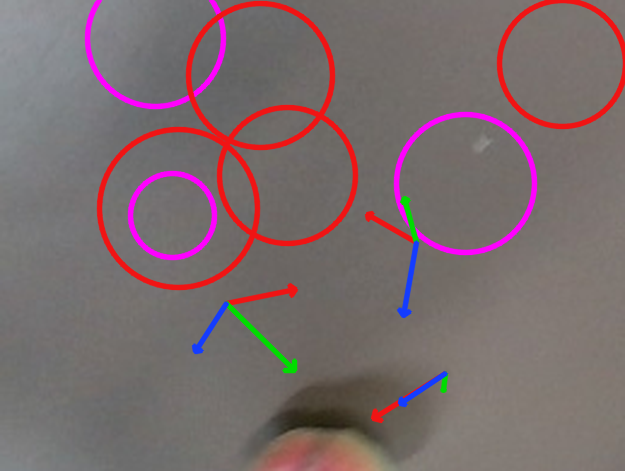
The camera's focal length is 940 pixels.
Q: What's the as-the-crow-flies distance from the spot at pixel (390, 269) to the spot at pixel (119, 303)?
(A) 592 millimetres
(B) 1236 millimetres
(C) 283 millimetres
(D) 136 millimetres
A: D
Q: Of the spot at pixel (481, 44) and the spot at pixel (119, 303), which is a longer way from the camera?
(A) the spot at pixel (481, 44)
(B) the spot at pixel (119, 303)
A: B
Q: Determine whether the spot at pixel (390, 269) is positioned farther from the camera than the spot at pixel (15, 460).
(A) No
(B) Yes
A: A
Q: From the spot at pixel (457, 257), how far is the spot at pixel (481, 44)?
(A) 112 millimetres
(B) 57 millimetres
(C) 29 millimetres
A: A
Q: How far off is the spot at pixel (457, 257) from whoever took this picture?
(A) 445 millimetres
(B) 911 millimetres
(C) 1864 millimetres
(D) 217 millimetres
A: A
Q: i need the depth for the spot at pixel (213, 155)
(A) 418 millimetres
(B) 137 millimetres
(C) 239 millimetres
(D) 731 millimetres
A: A
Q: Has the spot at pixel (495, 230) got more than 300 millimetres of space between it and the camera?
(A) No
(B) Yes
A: B
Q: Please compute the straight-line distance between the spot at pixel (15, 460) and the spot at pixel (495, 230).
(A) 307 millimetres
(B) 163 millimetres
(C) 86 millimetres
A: A
